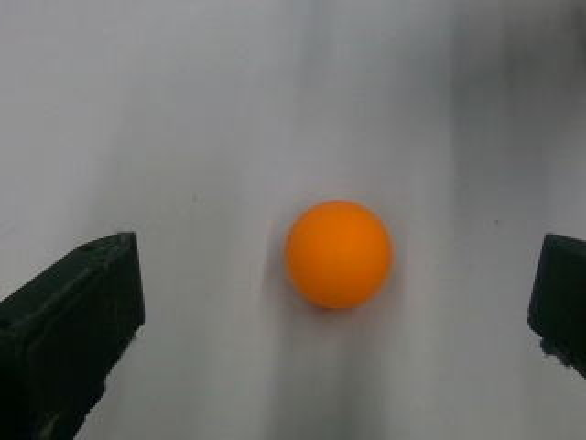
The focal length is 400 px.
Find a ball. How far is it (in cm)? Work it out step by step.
Position in the image: (337, 253)
Edges: (284, 254), (392, 254)
Size in the image = 392 - 284 = 108 px
Actual size ≈ 3.8 cm
Distance = focal length × actual size / size in the image = 400 × 3.8 / 108 = 14.1 cm
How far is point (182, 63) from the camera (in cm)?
21.1
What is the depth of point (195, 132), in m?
0.195
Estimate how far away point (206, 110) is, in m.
0.200
